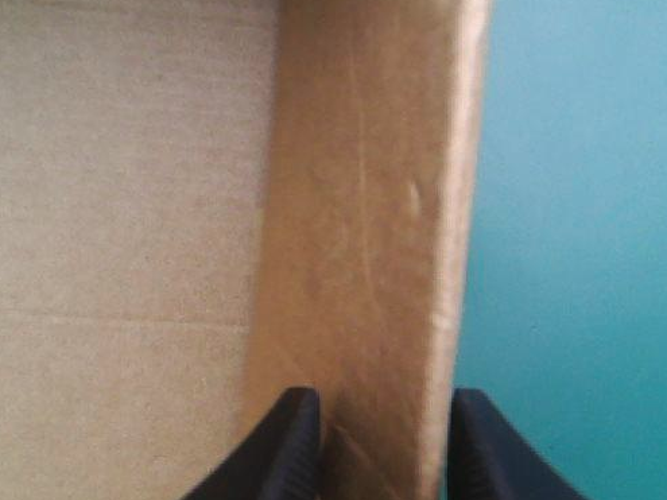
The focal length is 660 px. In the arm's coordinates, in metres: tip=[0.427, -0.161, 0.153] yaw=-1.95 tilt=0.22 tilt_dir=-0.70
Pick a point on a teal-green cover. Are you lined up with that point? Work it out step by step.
Teal-green cover: at (628, 333)
Where the gripper would land: (384, 436)
Offset right in the image: about 0.078 m
Offset up in the image: about 0.001 m
Image right, in the arm's axes = (cos(yaw), sin(yaw)) = (cos(-1.95), sin(-1.95)) = (-0.370, -0.929)
Image up, in the arm's axes = (-sin(yaw), cos(yaw)) = (0.929, -0.370)
Move = offset right * image right + offset up * image up = 0.078 * (-0.370, -0.929) + 0.001 * (0.929, -0.370) = (-0.028, -0.073) m
Goal = tip + move = (0.427, -0.161) + (-0.028, -0.073) = (0.399, -0.234) m
Length of the move = sqrt((-0.028)^2 + (-0.073)^2) = 0.078 m
Lined up (within 0.02 m)? 0.078 >= 0.02, so no
